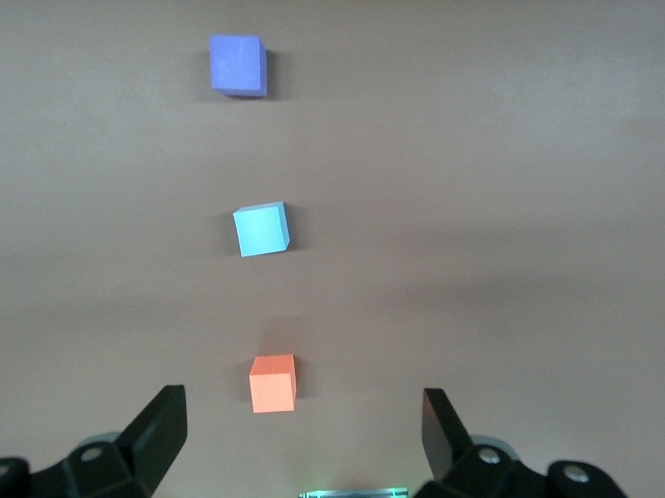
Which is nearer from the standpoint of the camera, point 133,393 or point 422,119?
point 422,119

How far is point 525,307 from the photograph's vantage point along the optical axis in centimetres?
63.6

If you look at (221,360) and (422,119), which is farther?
(221,360)

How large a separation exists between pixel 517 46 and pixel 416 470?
69.4 cm

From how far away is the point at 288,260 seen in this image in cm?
60.7

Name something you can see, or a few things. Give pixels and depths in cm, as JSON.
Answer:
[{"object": "orange block", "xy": [271, 384], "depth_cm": 59.0}, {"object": "purple block", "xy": [237, 64], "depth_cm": 48.5}, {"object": "blue block", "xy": [261, 228], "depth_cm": 53.1}]

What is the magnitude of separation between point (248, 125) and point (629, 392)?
2.485ft

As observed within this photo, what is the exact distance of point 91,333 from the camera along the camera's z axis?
2.045ft

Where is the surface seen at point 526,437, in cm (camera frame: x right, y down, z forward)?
(33.2, 32.5, 69.2)

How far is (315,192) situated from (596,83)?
16.75 inches

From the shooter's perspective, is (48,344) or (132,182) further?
(48,344)

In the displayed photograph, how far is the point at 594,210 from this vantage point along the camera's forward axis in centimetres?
60.3

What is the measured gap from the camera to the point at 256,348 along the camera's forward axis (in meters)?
0.64

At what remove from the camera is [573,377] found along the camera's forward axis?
667 mm

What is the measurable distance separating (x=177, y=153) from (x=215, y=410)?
415 mm

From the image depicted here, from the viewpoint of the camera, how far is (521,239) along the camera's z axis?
2.000ft

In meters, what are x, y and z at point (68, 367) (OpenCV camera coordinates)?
(-0.426, 0.187, 0.635)

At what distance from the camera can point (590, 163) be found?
0.59m
